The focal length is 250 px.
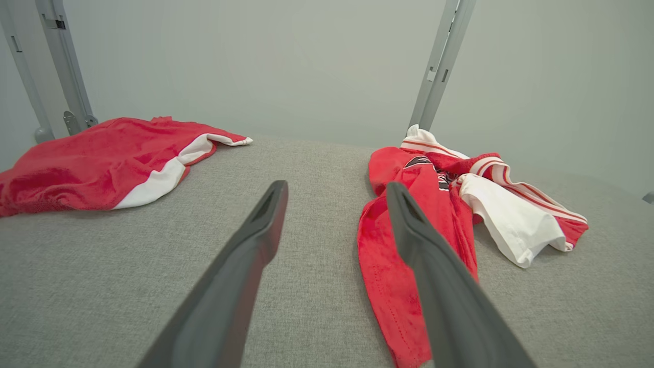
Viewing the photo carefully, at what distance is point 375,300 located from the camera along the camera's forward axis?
19.8 cm

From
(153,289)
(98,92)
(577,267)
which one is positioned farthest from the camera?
(98,92)

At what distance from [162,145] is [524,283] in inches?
18.64

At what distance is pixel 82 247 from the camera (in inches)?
8.44

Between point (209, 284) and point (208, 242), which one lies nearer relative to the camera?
point (209, 284)

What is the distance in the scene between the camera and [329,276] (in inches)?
8.72

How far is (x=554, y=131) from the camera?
785mm

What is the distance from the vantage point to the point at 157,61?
67.3 centimetres

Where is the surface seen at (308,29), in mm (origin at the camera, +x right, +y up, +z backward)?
(-44, 379, -641)

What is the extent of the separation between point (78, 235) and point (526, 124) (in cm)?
105.3

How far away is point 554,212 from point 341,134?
1.834 ft

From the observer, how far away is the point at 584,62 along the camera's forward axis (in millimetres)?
677

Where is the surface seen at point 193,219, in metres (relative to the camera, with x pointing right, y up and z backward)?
(-0.137, -0.045, -0.256)

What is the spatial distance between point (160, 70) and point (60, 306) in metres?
0.699

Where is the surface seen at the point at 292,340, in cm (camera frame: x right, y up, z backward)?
(-2.4, -11.9, -17.8)

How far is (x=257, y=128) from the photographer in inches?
30.56

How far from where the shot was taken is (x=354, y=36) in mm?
649

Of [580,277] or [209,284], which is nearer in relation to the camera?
[209,284]

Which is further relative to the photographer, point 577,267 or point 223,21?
point 223,21

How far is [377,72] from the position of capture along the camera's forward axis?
69.5 centimetres

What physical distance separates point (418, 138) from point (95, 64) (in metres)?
0.881

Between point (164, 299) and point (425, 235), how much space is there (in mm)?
204

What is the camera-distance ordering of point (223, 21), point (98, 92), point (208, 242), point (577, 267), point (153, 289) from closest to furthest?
point (153, 289) < point (208, 242) < point (577, 267) < point (223, 21) < point (98, 92)
